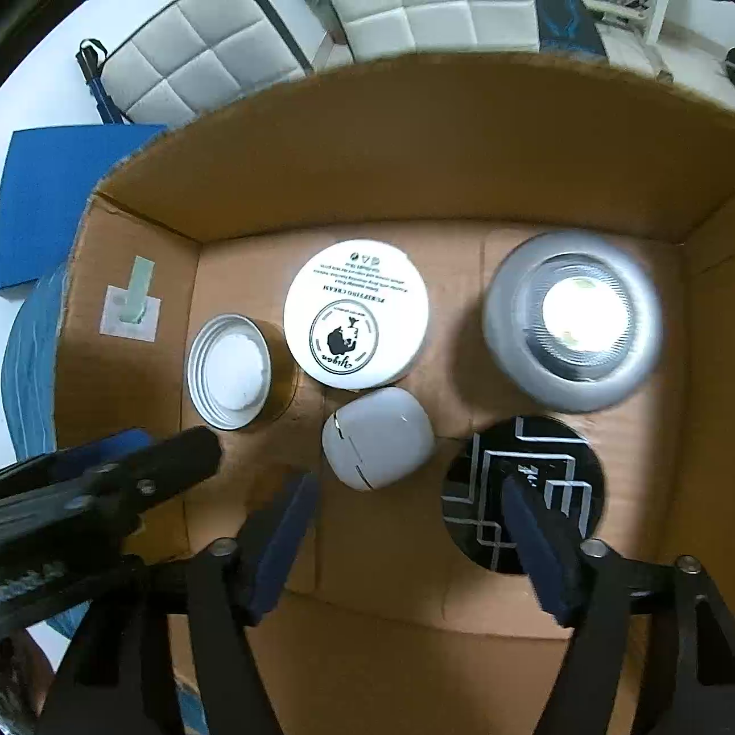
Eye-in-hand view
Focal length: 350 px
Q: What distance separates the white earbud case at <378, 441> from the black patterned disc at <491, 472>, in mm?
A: About 55 millimeters.
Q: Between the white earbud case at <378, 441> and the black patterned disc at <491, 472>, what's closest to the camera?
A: The black patterned disc.
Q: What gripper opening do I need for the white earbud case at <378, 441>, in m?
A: About 0.055 meters.
